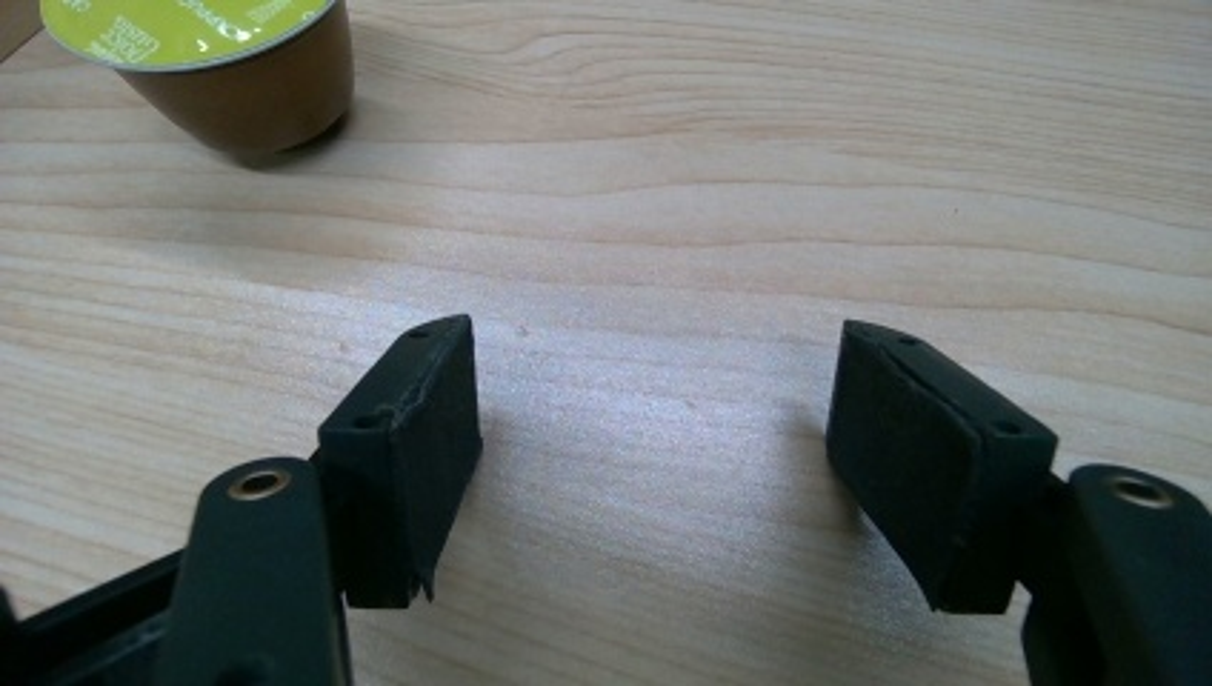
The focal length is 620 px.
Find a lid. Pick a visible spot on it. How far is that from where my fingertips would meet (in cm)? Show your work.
Where the fingertips would meet: at (654, 378), depth ≈ 11.2 cm
Lid: at (127, 35), depth ≈ 10.3 cm
Forward = object depth - fingertip depth = 10.3 - 11.2 = -0.9 cm
Right of the fingertips ≈ -8.9 cm
Down from the fingertips ≈ -5.8 cm
Distance = sqrt(forward^2 + right^2 + down^2) = sqrt((-0.9)^2 + (-8.9)^2 + (-5.8)^2) = 10.7 cm
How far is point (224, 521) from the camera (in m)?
0.06
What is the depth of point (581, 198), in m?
0.13
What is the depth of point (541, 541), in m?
0.10
